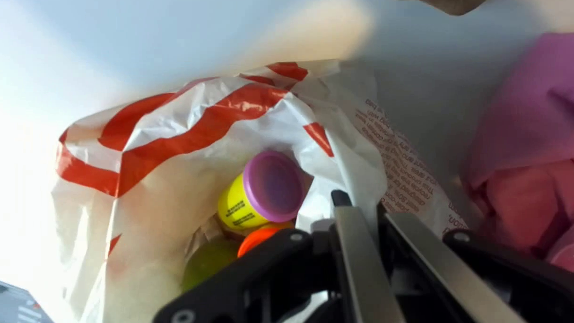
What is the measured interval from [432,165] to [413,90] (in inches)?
2.29

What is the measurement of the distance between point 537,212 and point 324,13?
19.1cm

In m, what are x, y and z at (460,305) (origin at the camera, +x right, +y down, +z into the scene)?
(0.041, 0.034, 0.081)

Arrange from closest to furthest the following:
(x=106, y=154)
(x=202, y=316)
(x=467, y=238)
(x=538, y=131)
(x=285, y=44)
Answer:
(x=202, y=316)
(x=467, y=238)
(x=538, y=131)
(x=106, y=154)
(x=285, y=44)

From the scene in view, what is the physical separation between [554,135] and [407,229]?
13.2 cm

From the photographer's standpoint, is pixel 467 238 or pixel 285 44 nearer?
pixel 467 238

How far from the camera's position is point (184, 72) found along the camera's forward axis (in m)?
0.27

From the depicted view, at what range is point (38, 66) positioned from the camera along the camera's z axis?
290mm

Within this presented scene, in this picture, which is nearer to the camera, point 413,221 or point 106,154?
point 413,221

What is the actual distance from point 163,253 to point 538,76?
10.56 inches

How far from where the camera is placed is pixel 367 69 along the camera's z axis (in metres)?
0.24

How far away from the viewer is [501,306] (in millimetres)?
78

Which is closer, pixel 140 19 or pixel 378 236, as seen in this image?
pixel 378 236

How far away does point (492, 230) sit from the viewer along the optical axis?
0.26 meters

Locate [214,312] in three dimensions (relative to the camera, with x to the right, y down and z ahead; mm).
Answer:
(-17, 36, 82)

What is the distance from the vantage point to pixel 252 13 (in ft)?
0.81

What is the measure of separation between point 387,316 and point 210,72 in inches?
9.14

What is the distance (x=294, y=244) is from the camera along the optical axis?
4.39 inches

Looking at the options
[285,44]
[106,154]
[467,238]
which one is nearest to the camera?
[467,238]

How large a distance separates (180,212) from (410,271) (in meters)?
0.18

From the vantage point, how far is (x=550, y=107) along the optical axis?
0.624 ft

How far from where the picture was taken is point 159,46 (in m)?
0.27

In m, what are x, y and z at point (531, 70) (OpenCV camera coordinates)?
(0.148, -0.055, 0.208)
